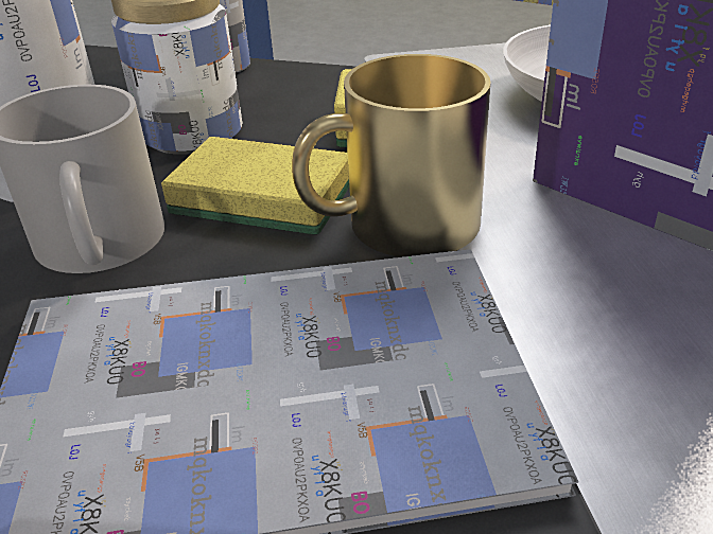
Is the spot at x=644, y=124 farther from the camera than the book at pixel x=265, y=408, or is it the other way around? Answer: spot at x=644, y=124
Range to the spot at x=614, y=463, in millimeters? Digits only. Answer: 313
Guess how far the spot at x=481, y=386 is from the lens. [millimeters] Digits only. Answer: 340
